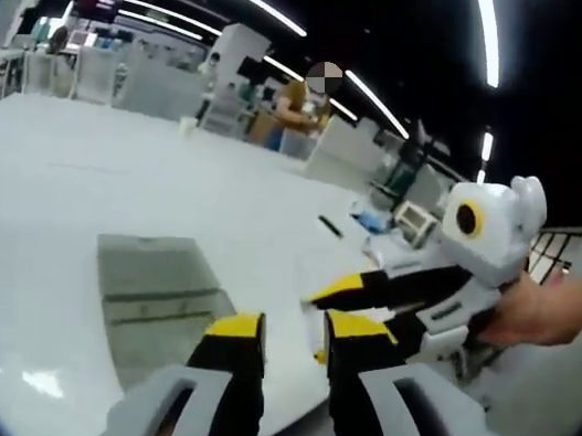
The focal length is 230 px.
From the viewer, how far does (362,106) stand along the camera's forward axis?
488.4 cm

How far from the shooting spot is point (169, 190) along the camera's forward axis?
0.49 metres

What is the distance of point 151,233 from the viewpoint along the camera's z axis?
0.35 meters

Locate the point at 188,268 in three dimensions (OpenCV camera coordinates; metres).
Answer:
(-0.150, 0.075, 0.316)

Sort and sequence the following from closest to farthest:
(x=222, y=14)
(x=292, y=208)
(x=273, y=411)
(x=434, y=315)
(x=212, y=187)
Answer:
1. (x=434, y=315)
2. (x=273, y=411)
3. (x=212, y=187)
4. (x=292, y=208)
5. (x=222, y=14)

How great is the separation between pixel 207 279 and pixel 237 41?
4.82m

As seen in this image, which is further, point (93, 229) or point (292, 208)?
point (292, 208)

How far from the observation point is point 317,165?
1243 millimetres

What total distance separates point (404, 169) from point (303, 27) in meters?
3.41

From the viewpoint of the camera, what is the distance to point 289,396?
0.24 m

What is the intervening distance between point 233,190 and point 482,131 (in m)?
4.56

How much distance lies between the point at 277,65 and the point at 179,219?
5.01 metres

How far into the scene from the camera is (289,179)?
42.17 inches

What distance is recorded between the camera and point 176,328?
0.802 feet

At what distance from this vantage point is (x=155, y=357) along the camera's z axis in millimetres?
196

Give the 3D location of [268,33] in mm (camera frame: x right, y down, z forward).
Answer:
(-464, -3812, 3753)

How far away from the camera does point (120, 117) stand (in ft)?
2.28

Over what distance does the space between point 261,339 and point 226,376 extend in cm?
2.7

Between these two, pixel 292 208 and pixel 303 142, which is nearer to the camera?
pixel 292 208

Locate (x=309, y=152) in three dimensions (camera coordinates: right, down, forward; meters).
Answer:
(0.135, -0.469, 1.646)

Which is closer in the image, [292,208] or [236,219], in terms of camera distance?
[236,219]

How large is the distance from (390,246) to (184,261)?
2.857ft

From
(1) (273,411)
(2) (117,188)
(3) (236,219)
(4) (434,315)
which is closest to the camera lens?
(4) (434,315)
